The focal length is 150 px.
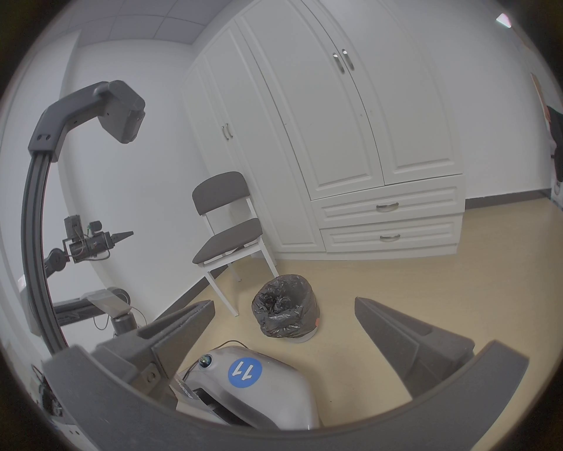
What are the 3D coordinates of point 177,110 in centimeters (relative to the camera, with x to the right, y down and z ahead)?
(-103.9, -115.3, 110.4)

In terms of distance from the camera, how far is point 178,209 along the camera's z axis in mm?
1145

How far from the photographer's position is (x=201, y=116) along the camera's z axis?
3.087 feet

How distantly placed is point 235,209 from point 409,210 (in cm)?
118.4

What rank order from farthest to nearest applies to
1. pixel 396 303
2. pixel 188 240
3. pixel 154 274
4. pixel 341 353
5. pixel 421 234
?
pixel 188 240 → pixel 154 274 → pixel 421 234 → pixel 396 303 → pixel 341 353

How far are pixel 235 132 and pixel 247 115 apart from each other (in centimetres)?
14.2

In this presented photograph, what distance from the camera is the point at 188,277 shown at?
3.790 feet

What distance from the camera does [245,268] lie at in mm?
1335

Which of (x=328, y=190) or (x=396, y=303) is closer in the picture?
(x=396, y=303)

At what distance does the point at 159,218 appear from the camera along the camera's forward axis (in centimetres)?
101.3

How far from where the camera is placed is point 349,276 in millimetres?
809

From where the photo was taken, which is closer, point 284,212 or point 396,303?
point 396,303

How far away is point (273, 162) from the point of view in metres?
0.860

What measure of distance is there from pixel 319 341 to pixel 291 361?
0.144 m

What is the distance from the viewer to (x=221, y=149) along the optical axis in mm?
1002

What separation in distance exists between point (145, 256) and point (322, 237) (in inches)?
50.74

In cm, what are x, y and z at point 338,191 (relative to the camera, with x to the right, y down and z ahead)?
(29.7, -17.7, 74.9)

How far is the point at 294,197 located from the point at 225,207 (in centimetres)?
69.7

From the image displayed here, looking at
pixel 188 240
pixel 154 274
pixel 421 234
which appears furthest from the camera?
pixel 188 240

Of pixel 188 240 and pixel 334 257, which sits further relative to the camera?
pixel 188 240

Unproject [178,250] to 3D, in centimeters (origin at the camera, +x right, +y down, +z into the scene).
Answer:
(-85.7, 19.9, 111.5)

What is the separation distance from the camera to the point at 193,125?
1023 mm

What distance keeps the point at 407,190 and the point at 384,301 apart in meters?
0.512
